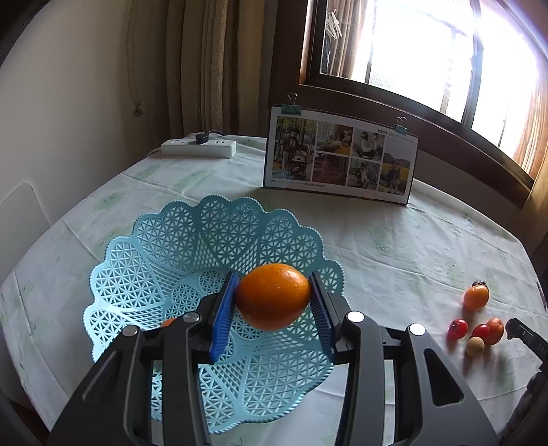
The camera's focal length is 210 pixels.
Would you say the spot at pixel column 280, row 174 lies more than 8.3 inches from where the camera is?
yes

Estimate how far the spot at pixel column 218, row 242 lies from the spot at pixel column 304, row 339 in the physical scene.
It's about 138 millimetres.

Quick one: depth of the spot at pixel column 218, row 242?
About 229 millimetres.

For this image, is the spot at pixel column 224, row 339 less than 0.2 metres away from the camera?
yes

